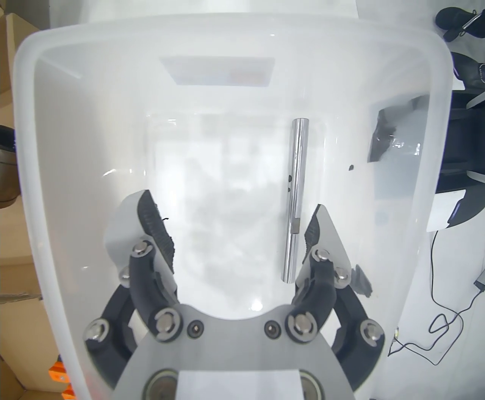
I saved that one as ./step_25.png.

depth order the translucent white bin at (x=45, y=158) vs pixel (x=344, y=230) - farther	pixel (x=344, y=230)
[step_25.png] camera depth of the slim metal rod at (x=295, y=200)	172 millimeters
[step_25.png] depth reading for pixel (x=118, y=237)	83 millimeters
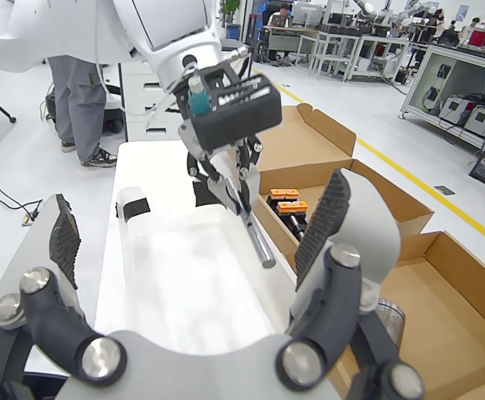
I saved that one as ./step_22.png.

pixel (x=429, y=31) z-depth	4919 millimeters
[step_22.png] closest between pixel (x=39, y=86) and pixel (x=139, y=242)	pixel (x=139, y=242)
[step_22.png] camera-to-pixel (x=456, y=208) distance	2086 millimeters
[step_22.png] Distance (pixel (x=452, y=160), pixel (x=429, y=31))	3834 millimeters
